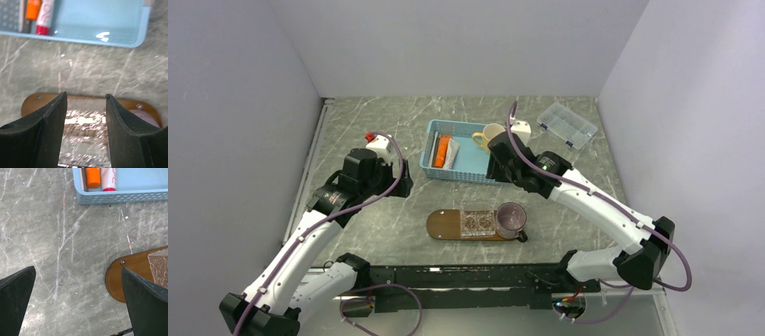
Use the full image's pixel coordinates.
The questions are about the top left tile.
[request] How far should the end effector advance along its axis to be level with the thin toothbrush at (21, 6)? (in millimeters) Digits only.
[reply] 273
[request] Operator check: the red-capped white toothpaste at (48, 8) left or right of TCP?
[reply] left
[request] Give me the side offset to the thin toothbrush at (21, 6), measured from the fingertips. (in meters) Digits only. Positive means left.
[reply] 0.153
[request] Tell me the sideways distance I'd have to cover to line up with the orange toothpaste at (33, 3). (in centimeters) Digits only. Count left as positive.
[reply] 12.0
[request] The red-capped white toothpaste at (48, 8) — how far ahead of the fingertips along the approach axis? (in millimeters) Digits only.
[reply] 246
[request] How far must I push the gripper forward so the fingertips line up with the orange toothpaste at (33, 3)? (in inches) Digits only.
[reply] 10.5
